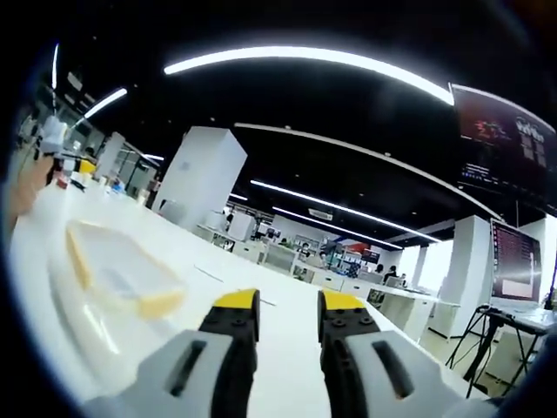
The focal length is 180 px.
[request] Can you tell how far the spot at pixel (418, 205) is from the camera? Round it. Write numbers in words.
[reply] Three hundred forty-three centimetres
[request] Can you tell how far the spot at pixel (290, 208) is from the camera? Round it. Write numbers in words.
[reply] Four hundred ninety centimetres
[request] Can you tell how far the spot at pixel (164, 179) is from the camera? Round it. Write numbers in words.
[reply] Three hundred eleven centimetres
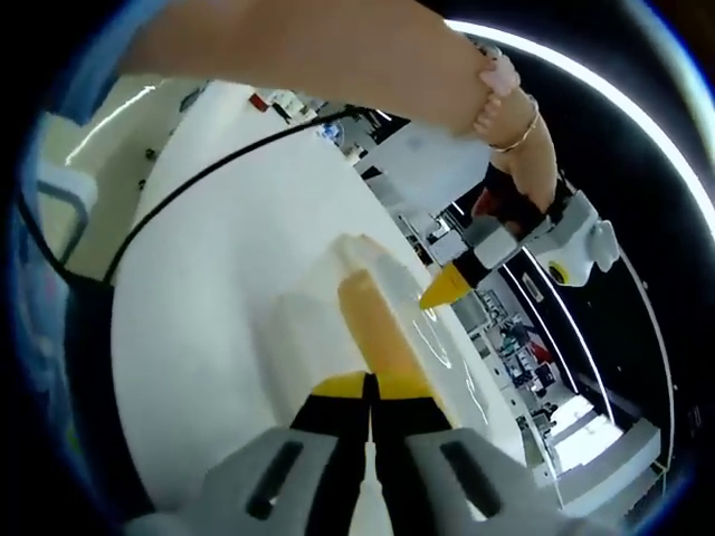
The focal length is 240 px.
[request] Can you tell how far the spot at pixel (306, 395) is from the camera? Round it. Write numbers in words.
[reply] Sixteen centimetres
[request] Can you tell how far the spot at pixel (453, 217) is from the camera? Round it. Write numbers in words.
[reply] Five hundred seven centimetres
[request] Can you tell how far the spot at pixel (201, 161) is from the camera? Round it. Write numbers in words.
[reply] Twenty-one centimetres
